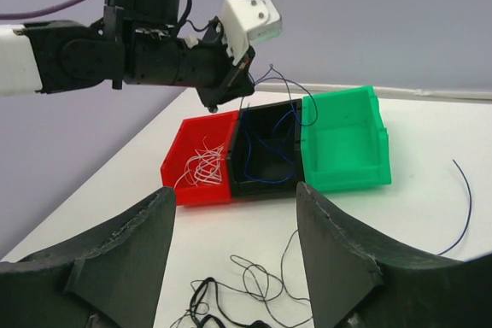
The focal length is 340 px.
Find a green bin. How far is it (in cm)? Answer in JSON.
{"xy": [344, 147], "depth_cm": 58.3}
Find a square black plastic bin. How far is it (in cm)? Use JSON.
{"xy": [272, 119], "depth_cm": 63.5}
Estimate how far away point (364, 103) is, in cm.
57.6
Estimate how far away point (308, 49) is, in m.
0.743
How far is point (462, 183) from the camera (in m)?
0.463
